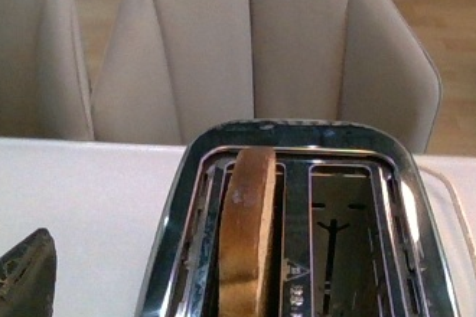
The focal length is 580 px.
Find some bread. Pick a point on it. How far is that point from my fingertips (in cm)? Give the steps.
Where the fingertips would meet: at (288, 253), depth ≈ 10.0 cm
Bread: at (247, 249), depth ≈ 26.1 cm
Ahead = object depth - fingertip depth = 26.1 - 10.0 = 16.1 cm
Right of the fingertips ≈ -0.6 cm
Down from the fingertips ≈ 3.5 cm
Total distance = √(ahead² + right² + down²) = √(16.1² + (-0.6)² + 3.5²) = 16.5 cm
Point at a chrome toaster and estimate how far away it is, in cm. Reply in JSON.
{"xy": [300, 293], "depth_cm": 27.6}
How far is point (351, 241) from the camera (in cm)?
39.1
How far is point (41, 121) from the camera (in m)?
0.814
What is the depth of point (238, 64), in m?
0.883
